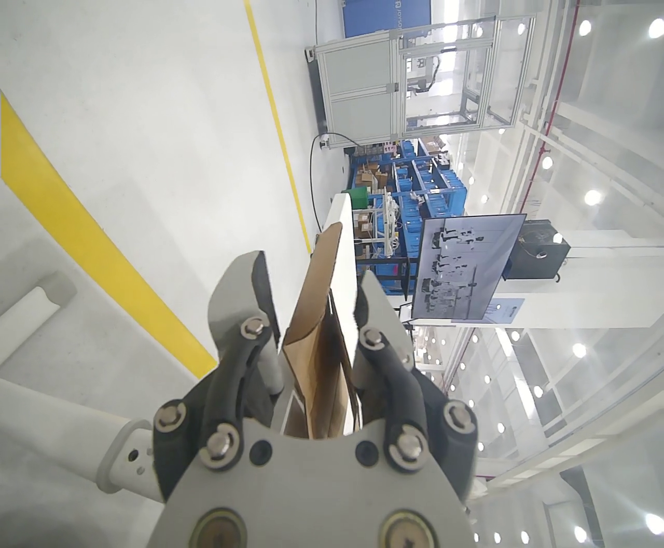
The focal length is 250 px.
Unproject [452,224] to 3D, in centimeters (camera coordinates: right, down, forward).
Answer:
(118.2, -46.9, 214.2)

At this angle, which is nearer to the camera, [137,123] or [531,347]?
[137,123]

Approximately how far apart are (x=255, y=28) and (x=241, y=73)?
1.319 feet

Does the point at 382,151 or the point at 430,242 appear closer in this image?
the point at 430,242

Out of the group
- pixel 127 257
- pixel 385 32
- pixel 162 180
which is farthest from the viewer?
pixel 385 32

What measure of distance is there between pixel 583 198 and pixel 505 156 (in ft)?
6.394

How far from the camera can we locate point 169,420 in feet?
0.223

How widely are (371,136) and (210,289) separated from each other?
2679 millimetres

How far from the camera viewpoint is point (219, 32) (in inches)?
39.73

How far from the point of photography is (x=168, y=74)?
0.766m

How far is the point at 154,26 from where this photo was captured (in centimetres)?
69.2

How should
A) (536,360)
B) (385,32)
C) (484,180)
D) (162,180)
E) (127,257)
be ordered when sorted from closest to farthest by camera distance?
(127,257)
(162,180)
(385,32)
(536,360)
(484,180)

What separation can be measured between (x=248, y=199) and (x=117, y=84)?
71.2 cm

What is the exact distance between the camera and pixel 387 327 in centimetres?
9.8

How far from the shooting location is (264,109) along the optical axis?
1.453m

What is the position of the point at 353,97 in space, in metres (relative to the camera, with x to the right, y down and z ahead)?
(0.378, -1.895, 2.531)

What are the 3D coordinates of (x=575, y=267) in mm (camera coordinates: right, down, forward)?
(3413, -149, 3080)

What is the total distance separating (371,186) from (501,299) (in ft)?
9.792

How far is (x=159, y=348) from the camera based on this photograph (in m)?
0.744

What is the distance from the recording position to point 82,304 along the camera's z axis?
1.769ft

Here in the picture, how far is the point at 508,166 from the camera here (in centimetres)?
525.1

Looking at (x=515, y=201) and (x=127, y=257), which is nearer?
(x=127, y=257)

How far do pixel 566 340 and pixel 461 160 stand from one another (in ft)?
15.013
